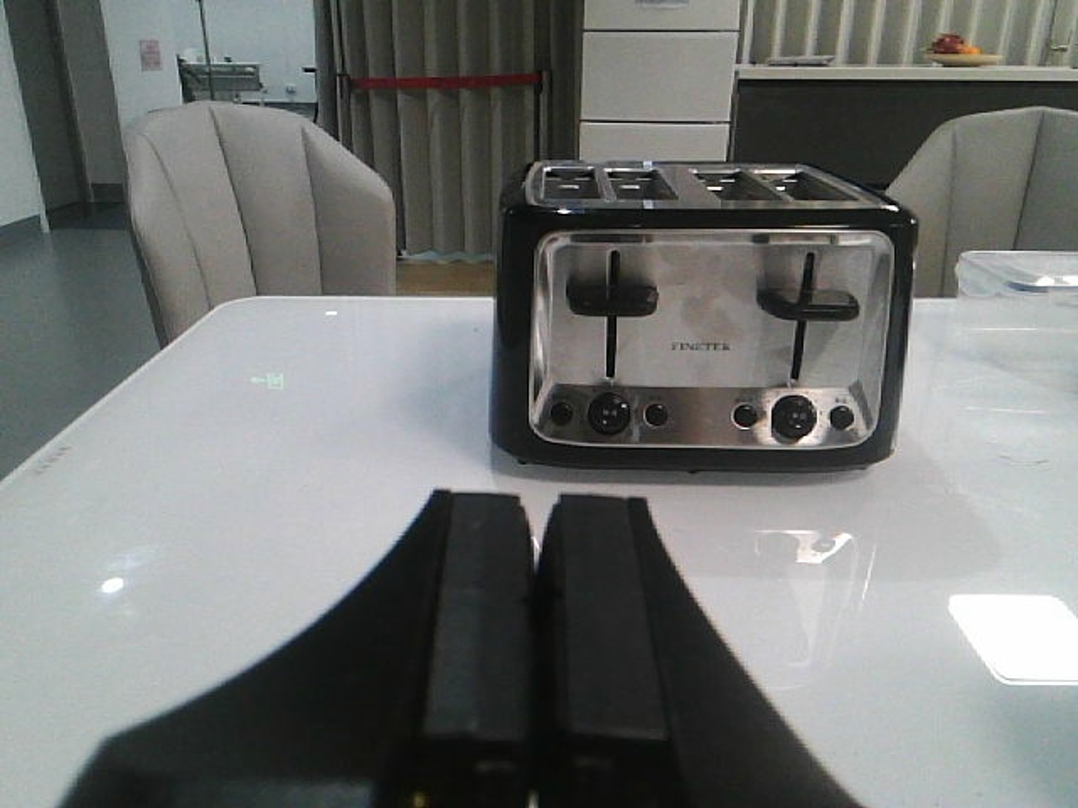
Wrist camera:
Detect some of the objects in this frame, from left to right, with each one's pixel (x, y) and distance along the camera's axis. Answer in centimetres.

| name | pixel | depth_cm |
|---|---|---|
| beige upholstered chair | [228, 201] | 147.2 |
| black silver toaster | [651, 315] | 50.3 |
| beige upholstered chair | [1008, 179] | 160.6 |
| clear plastic container | [1018, 310] | 72.9 |

